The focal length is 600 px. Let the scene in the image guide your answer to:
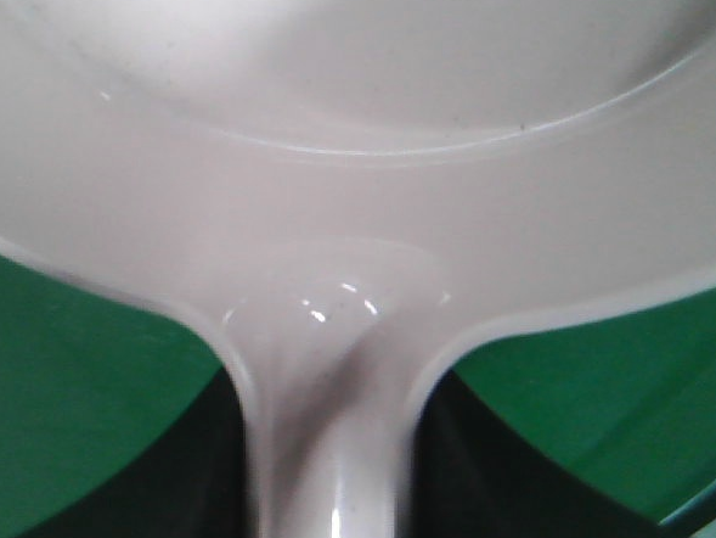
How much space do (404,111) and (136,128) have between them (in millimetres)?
54

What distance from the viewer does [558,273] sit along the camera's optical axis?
0.361 ft

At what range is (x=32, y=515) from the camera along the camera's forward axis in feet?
0.86

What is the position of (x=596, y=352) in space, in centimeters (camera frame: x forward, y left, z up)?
(18.7, -7.1, -2.5)

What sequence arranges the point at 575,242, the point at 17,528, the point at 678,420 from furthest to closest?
the point at 17,528 > the point at 678,420 > the point at 575,242

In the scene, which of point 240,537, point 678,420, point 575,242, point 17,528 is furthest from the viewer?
point 17,528

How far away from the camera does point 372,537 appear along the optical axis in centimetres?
6.9

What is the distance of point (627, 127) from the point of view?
113 mm

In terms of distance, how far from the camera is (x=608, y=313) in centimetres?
15.6

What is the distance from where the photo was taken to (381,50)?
0.377ft

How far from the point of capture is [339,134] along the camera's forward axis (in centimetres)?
12.6

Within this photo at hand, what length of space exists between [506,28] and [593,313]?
0.203ft

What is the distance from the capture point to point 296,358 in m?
0.11

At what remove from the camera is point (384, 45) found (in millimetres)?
115

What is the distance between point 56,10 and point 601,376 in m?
0.17

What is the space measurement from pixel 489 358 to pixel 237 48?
0.400 feet

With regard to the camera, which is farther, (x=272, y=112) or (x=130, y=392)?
(x=130, y=392)

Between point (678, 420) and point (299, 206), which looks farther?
point (678, 420)

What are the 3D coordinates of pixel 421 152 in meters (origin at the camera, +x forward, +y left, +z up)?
(0.124, -0.013, 0.024)

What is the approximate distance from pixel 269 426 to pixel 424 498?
2.6cm

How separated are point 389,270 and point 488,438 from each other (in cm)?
4.1

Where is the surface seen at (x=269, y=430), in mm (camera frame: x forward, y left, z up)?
(86, 13, -23)
